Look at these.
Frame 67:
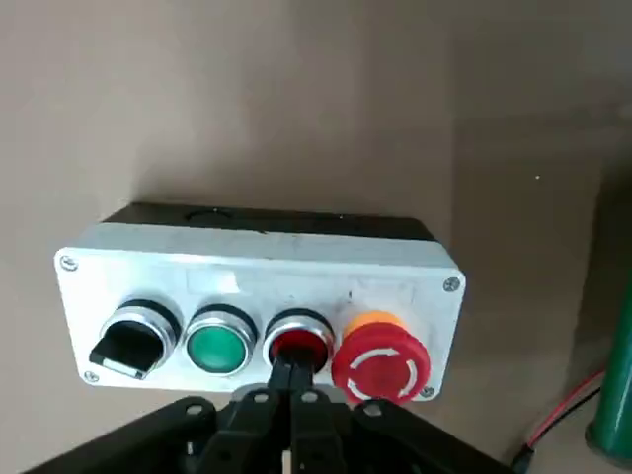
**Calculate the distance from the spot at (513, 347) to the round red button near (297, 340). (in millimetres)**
171 mm

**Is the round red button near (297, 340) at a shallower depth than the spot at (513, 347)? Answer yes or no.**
Yes

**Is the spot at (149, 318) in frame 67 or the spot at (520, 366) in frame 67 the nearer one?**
The spot at (149, 318) in frame 67

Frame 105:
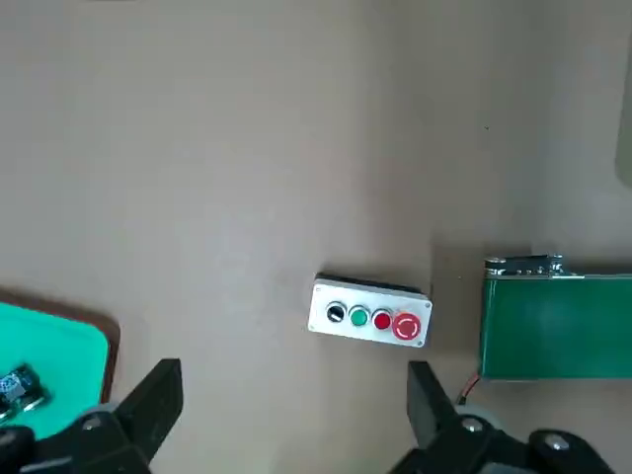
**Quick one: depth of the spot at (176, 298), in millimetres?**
616 mm

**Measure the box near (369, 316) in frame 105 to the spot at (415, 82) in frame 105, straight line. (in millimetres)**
347 mm

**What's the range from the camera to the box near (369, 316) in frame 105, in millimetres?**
538 mm

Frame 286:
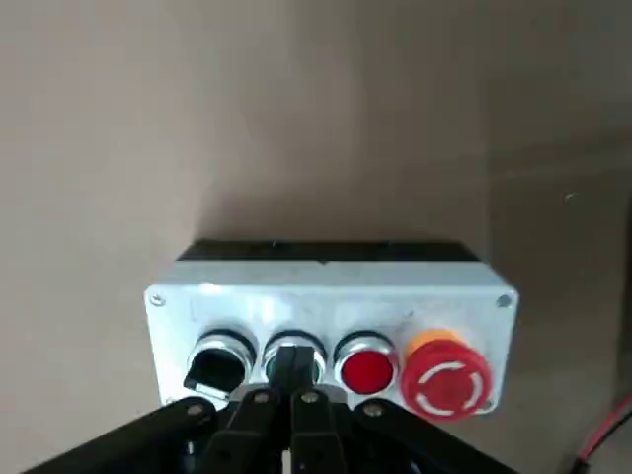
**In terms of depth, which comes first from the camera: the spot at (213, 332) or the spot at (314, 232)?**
The spot at (213, 332)

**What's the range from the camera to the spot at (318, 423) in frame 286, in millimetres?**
96 mm

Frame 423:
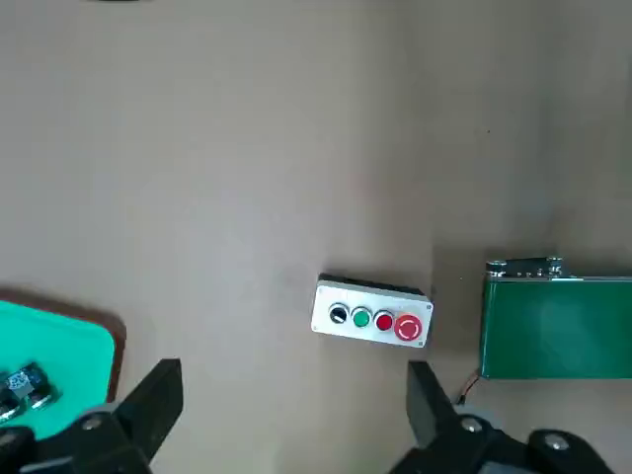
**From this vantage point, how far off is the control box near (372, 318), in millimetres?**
551 mm

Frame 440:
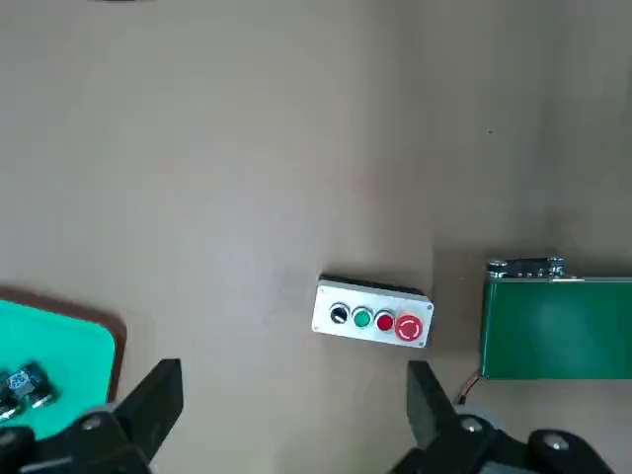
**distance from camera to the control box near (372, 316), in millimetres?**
552 mm

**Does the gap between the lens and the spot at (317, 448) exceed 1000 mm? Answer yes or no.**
No

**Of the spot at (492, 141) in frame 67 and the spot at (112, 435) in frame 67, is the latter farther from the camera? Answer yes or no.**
No

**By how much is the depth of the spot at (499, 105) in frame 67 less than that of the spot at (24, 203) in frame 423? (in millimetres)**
408 mm

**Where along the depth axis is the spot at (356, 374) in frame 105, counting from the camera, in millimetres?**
632 mm

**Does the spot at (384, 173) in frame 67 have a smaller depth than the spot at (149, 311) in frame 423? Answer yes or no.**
Yes

